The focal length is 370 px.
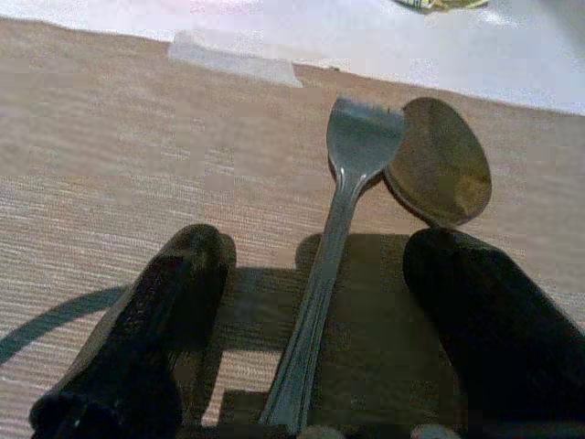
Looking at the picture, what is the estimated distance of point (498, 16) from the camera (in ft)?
0.822

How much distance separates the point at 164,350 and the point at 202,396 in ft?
0.092

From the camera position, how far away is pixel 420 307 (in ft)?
0.334

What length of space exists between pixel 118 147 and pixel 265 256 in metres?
0.069

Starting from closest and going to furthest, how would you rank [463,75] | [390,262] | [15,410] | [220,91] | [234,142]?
[15,410], [390,262], [234,142], [220,91], [463,75]

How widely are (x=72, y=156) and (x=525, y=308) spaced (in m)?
0.136

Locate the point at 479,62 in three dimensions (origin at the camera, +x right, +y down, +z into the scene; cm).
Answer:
(10.3, -8.5, 20.1)

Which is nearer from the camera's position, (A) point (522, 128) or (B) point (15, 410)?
(B) point (15, 410)

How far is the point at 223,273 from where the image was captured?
0.100 meters

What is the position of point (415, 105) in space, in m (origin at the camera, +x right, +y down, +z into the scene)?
(0.051, -0.046, 0.153)

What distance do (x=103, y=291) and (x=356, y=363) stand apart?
0.068 metres

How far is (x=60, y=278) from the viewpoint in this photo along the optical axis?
0.319 ft

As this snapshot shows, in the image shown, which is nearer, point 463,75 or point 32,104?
point 32,104

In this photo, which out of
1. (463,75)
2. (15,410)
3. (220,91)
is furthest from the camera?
(463,75)

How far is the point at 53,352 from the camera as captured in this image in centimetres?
8.6

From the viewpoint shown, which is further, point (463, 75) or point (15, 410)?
point (463, 75)

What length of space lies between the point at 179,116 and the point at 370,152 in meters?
0.076

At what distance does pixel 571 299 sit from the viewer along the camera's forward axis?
104 mm

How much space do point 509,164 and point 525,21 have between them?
0.170 m

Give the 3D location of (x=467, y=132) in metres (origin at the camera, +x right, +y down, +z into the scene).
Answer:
(0.070, -0.034, 0.146)

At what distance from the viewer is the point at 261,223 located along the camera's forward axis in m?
0.115

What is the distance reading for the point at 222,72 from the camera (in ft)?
0.556

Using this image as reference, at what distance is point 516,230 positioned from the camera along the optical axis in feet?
0.392
